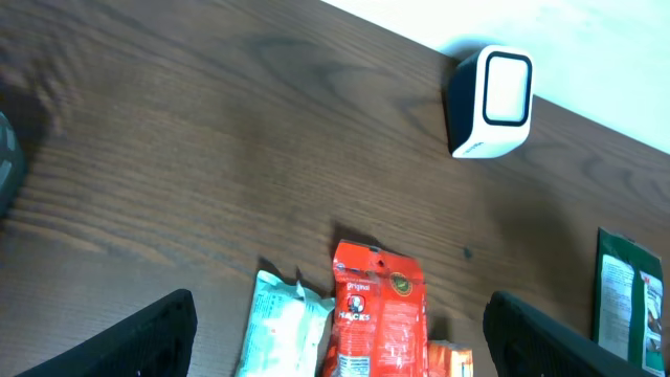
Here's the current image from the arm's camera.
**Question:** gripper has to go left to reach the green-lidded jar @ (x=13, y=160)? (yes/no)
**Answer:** yes

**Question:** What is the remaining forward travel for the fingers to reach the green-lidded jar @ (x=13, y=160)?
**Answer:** The green-lidded jar @ (x=13, y=160): 0.187 m.

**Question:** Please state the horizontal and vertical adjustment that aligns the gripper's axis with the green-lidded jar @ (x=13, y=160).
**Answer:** It's 0.265 m to the left and 0.028 m down.

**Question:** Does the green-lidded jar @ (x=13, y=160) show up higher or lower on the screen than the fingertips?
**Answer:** The green-lidded jar @ (x=13, y=160) is higher in the photo.

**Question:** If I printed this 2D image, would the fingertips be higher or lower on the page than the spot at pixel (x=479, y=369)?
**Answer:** The fingertips are higher in the 2D image.

